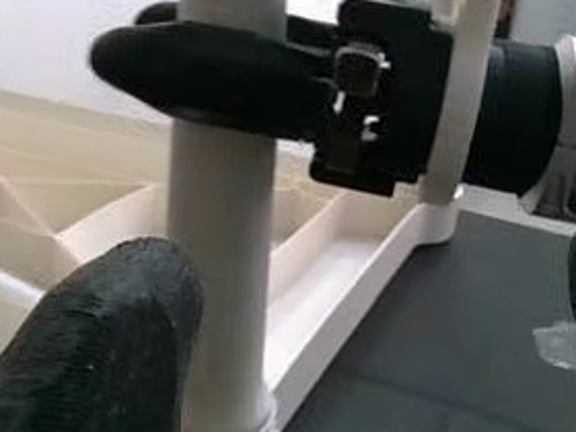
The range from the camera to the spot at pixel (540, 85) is 24 cm.
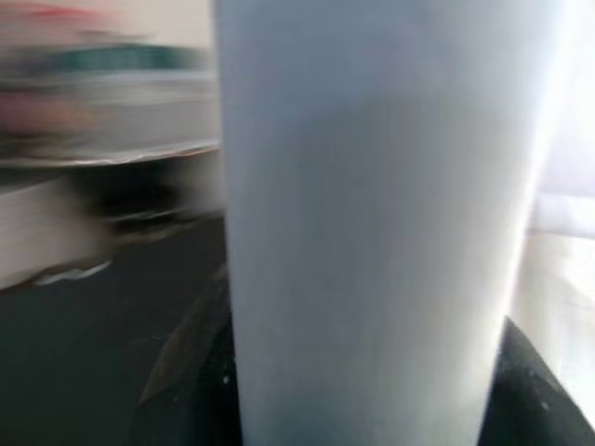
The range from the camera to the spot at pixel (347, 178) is 6 cm.
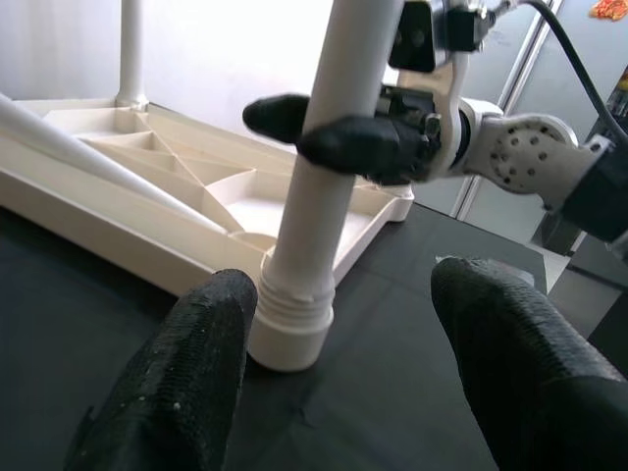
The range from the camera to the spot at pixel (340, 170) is 21 cm.
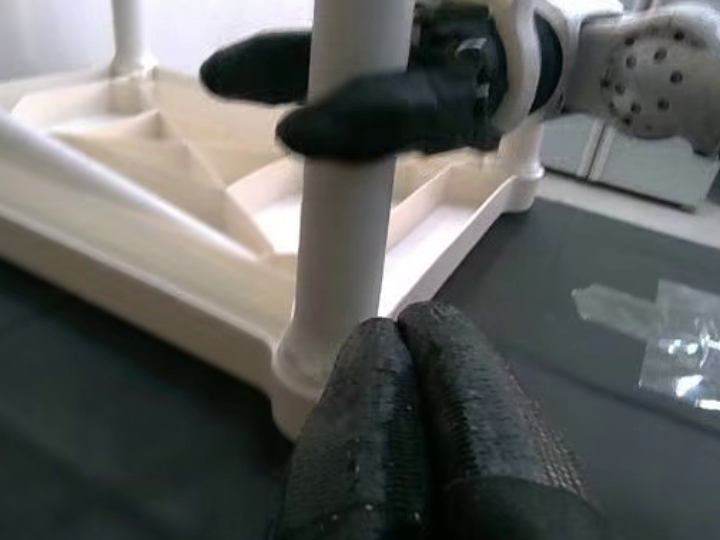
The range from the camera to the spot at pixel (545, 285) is 45 cm.
